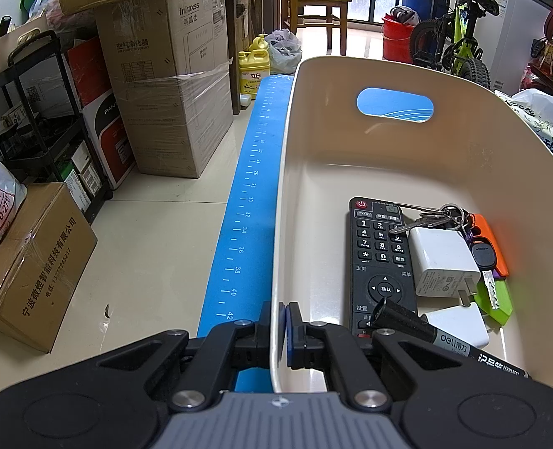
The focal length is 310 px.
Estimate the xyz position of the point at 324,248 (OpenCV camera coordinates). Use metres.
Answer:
(0.039, 0.019, 0.250)

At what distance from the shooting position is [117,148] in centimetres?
94.0

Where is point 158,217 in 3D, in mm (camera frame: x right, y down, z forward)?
(-362, -23, 905)

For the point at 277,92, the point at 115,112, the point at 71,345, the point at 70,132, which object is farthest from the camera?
the point at 115,112

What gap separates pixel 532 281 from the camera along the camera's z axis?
175 millimetres

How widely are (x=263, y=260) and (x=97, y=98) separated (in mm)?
852

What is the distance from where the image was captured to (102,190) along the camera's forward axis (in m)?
0.925

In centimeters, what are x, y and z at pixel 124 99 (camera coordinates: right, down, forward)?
(-46.0, -38.1, 80.7)

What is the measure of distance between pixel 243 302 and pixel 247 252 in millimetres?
47

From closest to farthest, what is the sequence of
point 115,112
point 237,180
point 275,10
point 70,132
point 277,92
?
point 237,180, point 277,92, point 70,132, point 115,112, point 275,10

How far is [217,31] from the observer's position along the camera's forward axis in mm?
877

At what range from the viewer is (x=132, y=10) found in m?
0.583

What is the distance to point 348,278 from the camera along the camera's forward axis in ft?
0.743

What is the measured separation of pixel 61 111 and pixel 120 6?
0.357 m

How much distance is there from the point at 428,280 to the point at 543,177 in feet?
0.417

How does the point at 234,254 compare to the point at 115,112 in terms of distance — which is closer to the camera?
the point at 234,254

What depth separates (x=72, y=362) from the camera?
59.1cm

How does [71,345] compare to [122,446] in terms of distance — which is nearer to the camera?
[122,446]

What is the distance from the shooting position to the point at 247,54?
1265 millimetres

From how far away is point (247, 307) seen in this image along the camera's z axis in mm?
218

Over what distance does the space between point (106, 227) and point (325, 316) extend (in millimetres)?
885

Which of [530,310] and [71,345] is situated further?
[71,345]

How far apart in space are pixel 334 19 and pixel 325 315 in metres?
2.149
